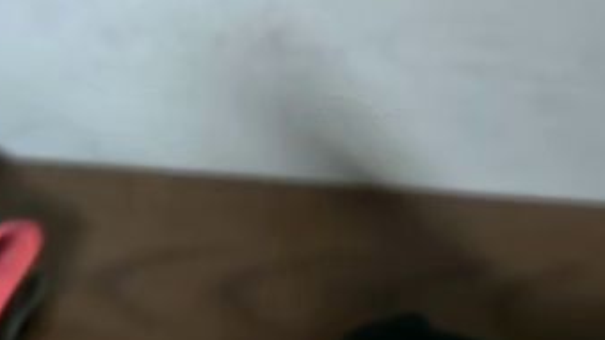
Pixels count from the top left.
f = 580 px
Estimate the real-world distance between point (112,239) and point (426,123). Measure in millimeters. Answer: 241
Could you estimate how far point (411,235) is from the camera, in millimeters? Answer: 455
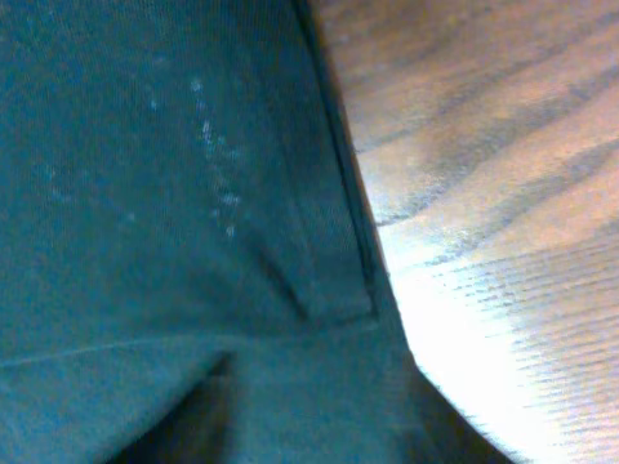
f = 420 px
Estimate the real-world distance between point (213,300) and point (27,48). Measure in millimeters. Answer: 99
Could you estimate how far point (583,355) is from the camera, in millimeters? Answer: 149
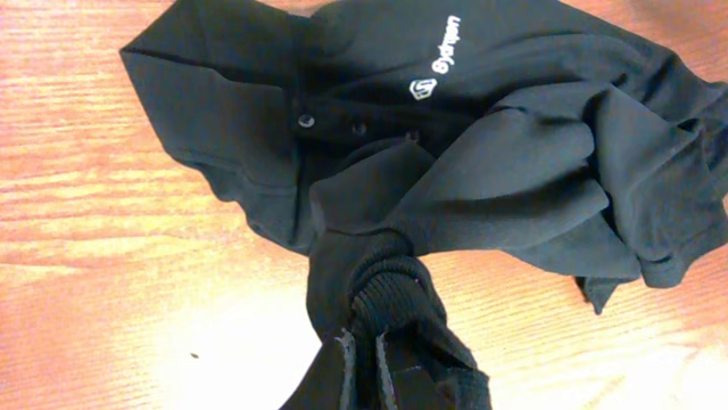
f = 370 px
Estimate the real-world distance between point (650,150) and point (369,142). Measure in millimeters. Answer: 230
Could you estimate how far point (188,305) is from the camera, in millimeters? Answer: 261
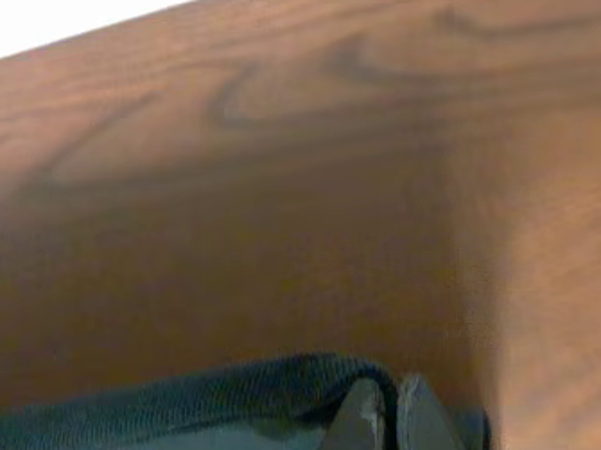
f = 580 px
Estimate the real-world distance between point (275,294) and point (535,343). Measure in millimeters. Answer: 160
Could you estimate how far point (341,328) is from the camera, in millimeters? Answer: 356
